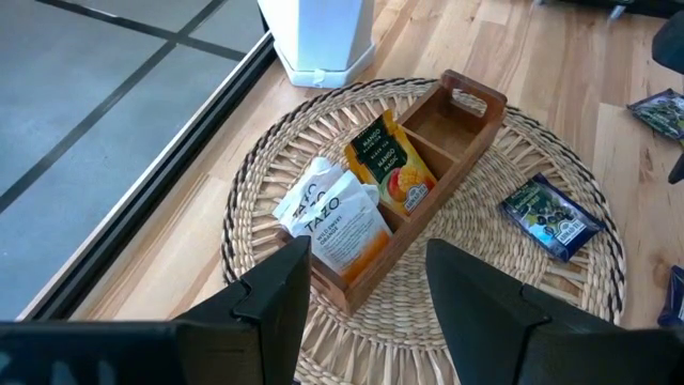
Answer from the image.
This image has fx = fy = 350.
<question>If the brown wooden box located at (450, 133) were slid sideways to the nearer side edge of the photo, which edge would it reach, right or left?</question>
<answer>Right</answer>
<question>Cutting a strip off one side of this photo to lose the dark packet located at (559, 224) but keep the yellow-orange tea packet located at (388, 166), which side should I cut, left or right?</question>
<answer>Right</answer>
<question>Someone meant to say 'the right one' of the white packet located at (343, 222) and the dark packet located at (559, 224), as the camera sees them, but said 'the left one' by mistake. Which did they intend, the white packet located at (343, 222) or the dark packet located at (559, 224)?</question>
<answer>The dark packet</answer>
